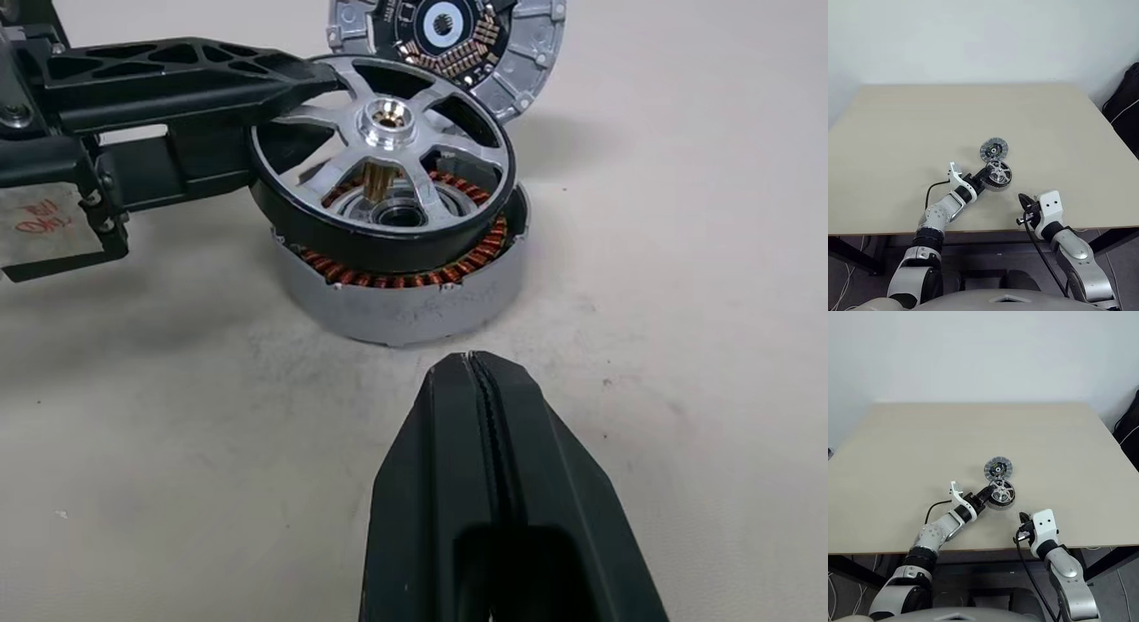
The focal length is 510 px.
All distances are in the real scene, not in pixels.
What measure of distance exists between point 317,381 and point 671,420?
0.108m

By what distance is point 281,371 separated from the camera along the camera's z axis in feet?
0.547

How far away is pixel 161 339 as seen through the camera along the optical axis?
7.00 inches

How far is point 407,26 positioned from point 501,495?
0.192 meters

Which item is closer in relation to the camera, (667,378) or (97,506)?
(97,506)

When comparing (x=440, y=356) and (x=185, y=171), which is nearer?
(x=185, y=171)

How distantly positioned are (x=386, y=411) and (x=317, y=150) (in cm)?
8.5

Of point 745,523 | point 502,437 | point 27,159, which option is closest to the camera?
point 502,437

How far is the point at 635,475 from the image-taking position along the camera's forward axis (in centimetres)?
13.7

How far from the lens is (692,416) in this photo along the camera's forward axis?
0.491 feet

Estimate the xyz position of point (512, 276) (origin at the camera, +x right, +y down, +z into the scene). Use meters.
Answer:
(0.035, -0.012, 0.172)

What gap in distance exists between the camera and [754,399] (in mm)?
153

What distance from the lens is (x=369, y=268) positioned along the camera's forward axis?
0.494 feet

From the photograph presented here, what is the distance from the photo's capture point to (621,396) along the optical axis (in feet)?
0.511

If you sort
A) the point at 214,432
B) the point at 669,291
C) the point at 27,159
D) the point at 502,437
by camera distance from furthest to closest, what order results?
the point at 669,291 → the point at 214,432 → the point at 27,159 → the point at 502,437

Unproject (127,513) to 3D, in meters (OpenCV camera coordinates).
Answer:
(-0.075, 0.054, 0.135)

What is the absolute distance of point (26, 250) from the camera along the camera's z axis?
0.393 ft

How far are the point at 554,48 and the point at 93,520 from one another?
21.3cm

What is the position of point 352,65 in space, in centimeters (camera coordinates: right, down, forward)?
(-1.9, -8.4, 17.3)

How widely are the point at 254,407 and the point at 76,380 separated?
0.063 metres

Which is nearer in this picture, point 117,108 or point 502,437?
point 502,437

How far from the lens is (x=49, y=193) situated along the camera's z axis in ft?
0.361

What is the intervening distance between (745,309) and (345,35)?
182 mm
